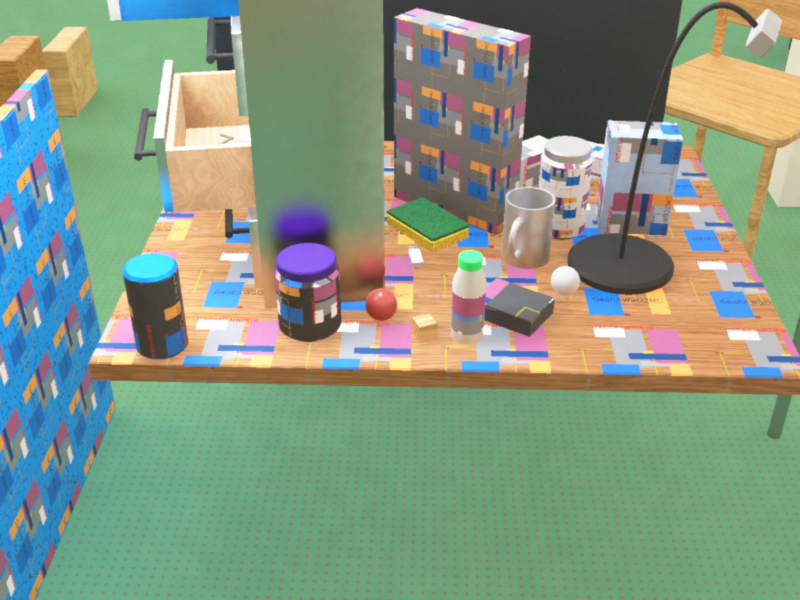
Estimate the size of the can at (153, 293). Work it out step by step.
Real size ≈ 13.2 cm
Edges: (147, 254), (165, 358)
Size in pixels = √((165 − 147)² + (358 − 254)²) = 106 px
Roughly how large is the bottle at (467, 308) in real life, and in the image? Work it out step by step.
Real size ≈ 12.6 cm
Edges: (466, 344), (470, 250)
Size in pixels = √((470 − 466)² + (344 − 250)²) = 94 px
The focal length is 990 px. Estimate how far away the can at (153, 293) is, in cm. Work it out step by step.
Depth = focal length × real size / size in pixels = 990 × 13.2 / 106 = 123.3 cm
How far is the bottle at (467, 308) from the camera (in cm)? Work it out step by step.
Depth = focal length × real size / size in pixels = 990 × 12.6 / 94 = 132.7 cm
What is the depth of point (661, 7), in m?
1.931
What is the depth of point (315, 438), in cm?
211.0
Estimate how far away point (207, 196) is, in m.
1.273
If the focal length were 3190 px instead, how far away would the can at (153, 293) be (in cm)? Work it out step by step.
Depth = focal length × real size / size in pixels = 3190 × 13.2 / 106 = 397.2 cm
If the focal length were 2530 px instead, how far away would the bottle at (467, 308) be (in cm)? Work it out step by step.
Depth = focal length × real size / size in pixels = 2530 × 12.6 / 94 = 339.1 cm
